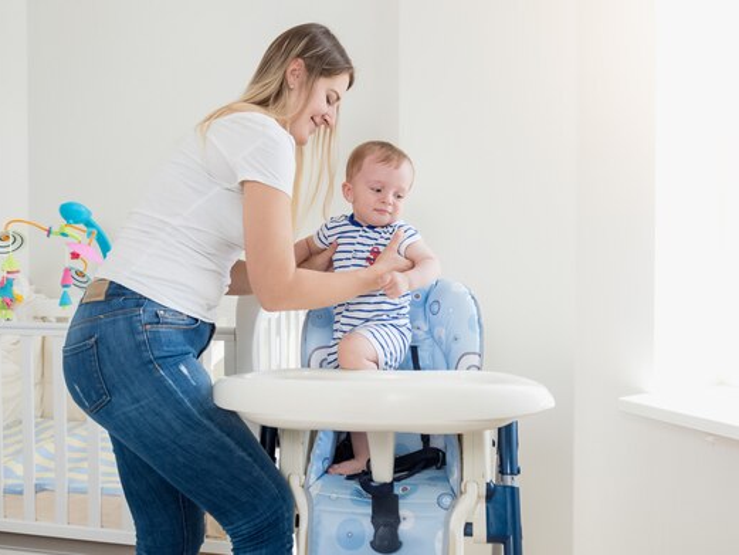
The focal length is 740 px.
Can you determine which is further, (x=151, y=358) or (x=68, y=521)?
(x=68, y=521)

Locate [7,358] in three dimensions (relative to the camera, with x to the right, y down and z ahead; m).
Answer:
(-1.29, 0.29, 2.59)

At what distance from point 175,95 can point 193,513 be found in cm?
217

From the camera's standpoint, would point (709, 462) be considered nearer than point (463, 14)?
Yes

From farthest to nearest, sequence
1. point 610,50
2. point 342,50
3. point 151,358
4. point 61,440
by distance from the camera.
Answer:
point 61,440 → point 610,50 → point 342,50 → point 151,358

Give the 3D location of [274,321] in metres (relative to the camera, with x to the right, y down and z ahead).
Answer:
(-0.24, 0.11, 1.85)

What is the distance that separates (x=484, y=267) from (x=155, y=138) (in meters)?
1.65

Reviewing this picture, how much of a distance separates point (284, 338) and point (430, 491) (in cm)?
85

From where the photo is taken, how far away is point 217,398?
3.37 feet

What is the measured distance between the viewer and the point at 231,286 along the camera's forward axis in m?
1.31

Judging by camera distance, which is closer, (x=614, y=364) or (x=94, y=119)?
(x=614, y=364)

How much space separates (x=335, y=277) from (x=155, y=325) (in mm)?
265

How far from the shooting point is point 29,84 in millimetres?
3126

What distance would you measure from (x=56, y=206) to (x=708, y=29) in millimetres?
2591

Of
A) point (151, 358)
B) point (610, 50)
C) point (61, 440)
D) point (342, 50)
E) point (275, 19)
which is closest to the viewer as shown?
point (151, 358)

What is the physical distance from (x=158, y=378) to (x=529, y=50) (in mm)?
1351

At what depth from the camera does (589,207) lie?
5.16ft

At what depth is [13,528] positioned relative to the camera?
76.7 inches

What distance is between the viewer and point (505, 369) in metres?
1.96

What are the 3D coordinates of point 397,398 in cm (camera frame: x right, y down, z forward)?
(4, 15, 95)

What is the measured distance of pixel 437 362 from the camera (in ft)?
4.54

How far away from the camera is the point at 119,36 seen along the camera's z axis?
9.91ft

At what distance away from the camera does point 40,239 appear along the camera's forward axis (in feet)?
10.2
